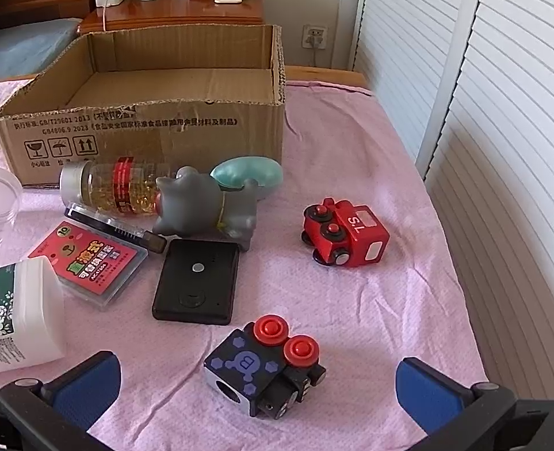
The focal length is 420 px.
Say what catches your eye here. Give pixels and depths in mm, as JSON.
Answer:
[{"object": "open cardboard box", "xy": [136, 123], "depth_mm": 316}, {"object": "toy block car", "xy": [266, 368], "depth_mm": 212}]

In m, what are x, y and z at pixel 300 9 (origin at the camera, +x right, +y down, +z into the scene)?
(0.084, -0.726, 1.311)

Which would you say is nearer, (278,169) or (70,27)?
(278,169)

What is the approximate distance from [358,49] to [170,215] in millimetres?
1224

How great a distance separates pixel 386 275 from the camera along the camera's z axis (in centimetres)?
30.1

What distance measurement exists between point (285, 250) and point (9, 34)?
1.130 meters

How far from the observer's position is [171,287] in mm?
272

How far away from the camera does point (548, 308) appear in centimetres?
41.9

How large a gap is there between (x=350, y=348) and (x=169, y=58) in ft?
1.410

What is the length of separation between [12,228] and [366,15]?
1.234m

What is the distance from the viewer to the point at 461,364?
0.811ft

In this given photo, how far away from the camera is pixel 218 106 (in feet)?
1.023

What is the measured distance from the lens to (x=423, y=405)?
109 millimetres

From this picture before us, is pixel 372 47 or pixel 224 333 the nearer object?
pixel 224 333

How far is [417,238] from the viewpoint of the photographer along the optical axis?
1.062ft

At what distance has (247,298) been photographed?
280 millimetres

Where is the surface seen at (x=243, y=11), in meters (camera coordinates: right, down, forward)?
(-0.081, -0.548, 0.996)

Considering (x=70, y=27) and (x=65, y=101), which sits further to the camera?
(x=70, y=27)
